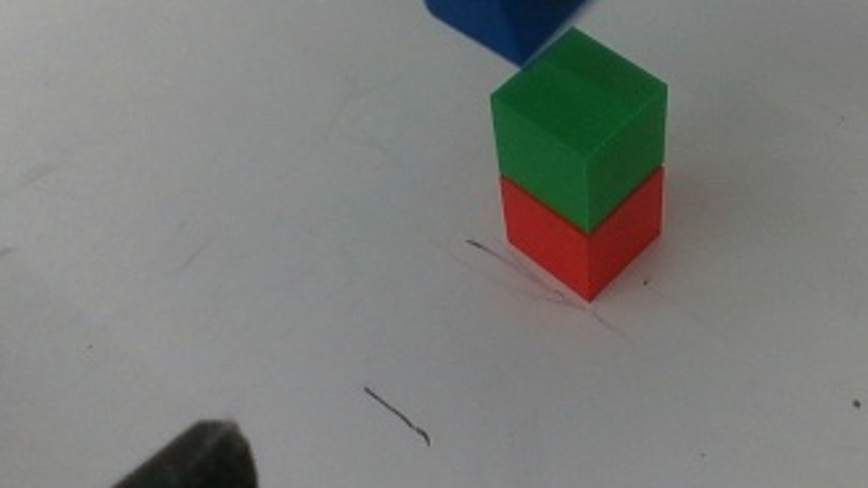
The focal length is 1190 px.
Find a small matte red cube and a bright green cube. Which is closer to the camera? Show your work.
Small matte red cube: at (587, 259), depth ≈ 49.7 cm
Bright green cube: at (579, 106), depth ≈ 45.0 cm
Compare the depths: 45.0 < 49.7
Closer: bright green cube
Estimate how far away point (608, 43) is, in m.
0.623
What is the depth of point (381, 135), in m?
0.589
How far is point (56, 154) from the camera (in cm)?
59.2
